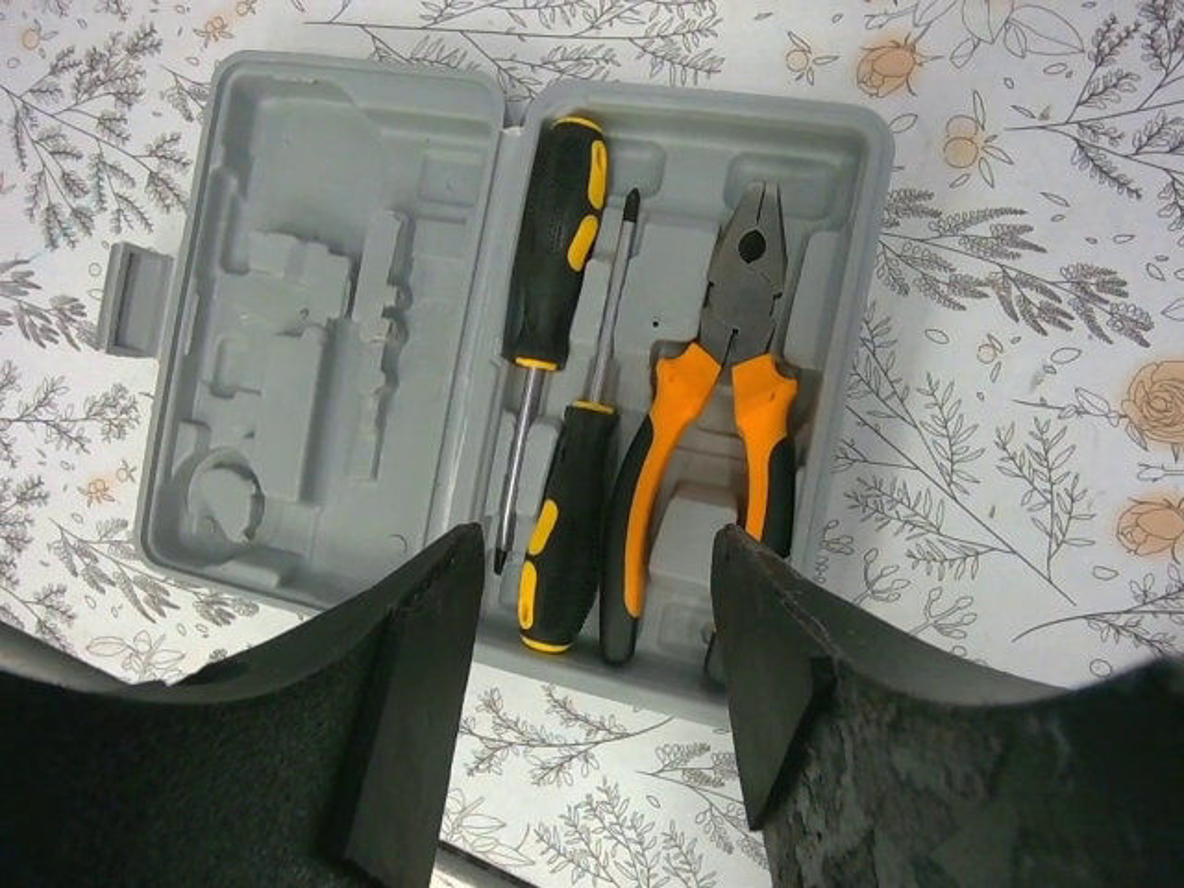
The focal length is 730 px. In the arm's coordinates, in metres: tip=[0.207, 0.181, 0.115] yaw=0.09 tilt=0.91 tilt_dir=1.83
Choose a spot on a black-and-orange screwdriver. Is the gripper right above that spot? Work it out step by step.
Black-and-orange screwdriver: pixel (568, 176)
Going straight down, the gripper lands at: (660, 514)
Gap right in the image ≈ -0.029 m
Gap up in the image ≈ 0.111 m
Image right, in the arm's axes = (cos(yaw), sin(yaw)) = (cos(0.09), sin(0.09)) = (0.996, 0.090)
Image up, in the arm's axes = (-sin(yaw), cos(yaw)) = (-0.090, 0.996)
Move = gap right × image right + gap up × image up = -0.029 × (0.996, 0.090) + 0.111 × (-0.090, 0.996) = (-0.039, 0.108) m
Target = tip + move = (0.207, 0.181) + (-0.039, 0.108) = (0.168, 0.289) m
Distance to move = √((-0.039)² + 0.108²) = 0.115 m
Lined up (within 0.02 m)? 0.115 ≥ 0.02, so no
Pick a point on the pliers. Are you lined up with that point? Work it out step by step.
Pliers: pixel (746, 276)
Going straight down, the gripper lands at: (660, 514)
Gap right in the image ≈ 0.028 m
Gap up in the image ≈ 0.076 m
Image right, in the arm's axes = (cos(yaw), sin(yaw)) = (cos(0.09), sin(0.09)) = (0.996, 0.090)
Image up, in the arm's axes = (-sin(yaw), cos(yaw)) = (-0.090, 0.996)
Move = gap right × image right + gap up × image up = 0.028 × (0.996, 0.090) + 0.076 × (-0.090, 0.996) = (0.021, 0.078) m
Target = tip + move = (0.207, 0.181) + (0.021, 0.078) = (0.228, 0.259) m
Distance to move = √(0.021² + 0.078²) = 0.081 m
Lined up (within 0.02 m)? 0.081 ≥ 0.02, so no
